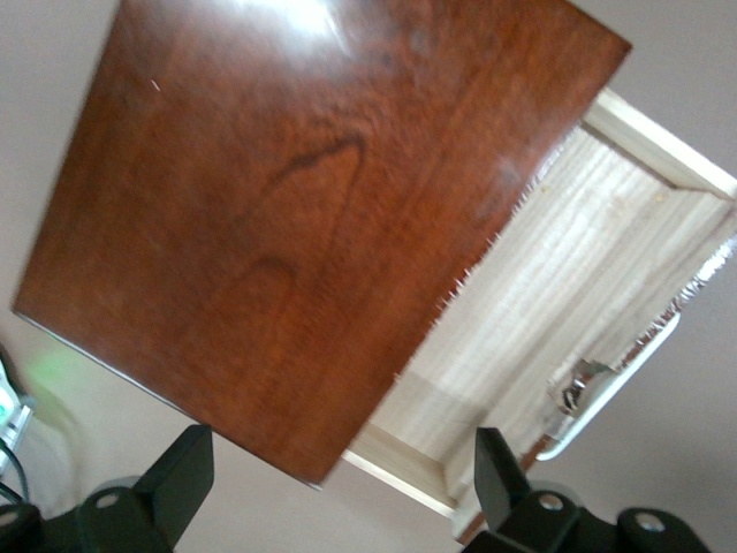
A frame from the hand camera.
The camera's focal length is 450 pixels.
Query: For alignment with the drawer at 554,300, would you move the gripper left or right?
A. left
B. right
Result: B
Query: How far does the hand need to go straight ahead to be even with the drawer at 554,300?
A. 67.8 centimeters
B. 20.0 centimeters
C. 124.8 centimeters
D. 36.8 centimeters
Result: B
